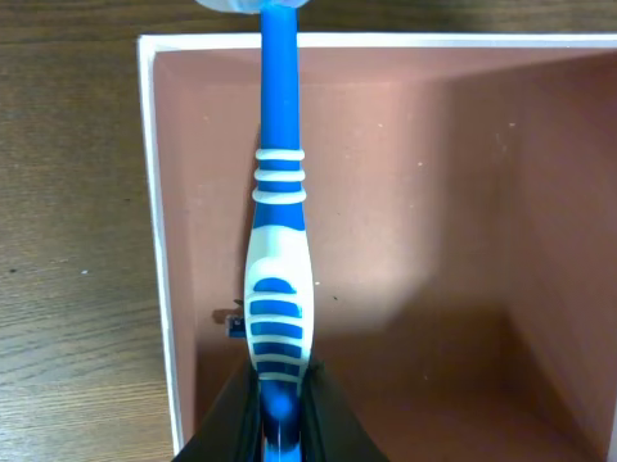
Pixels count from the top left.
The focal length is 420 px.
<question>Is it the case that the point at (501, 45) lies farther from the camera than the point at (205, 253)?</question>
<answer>Nope</answer>
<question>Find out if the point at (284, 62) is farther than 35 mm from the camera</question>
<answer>Yep</answer>
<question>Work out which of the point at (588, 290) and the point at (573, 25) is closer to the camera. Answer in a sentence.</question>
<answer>Between the point at (588, 290) and the point at (573, 25), the one that comes first in depth is the point at (588, 290).</answer>
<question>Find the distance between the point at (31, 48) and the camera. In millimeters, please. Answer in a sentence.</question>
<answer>In this image, the depth of the point at (31, 48) is roughly 192 mm.</answer>
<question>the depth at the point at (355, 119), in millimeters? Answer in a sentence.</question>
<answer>Seen from the camera, the point at (355, 119) lies at a depth of 228 mm.</answer>
